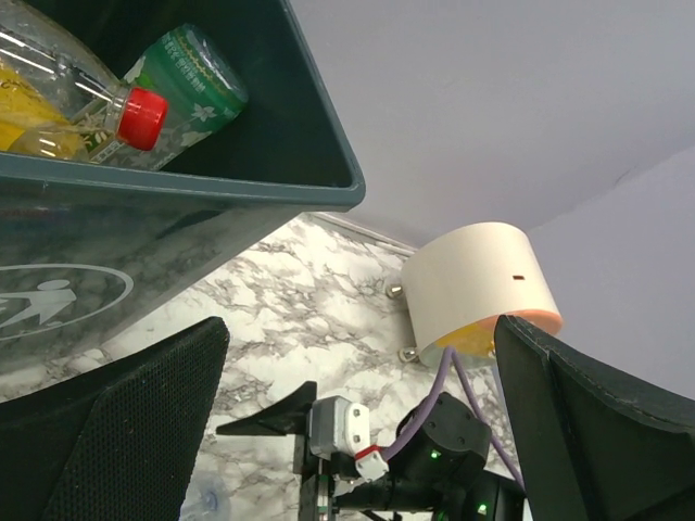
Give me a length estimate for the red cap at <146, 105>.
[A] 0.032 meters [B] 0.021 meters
A
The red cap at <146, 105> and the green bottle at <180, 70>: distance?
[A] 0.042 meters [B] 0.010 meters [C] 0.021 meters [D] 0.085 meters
A
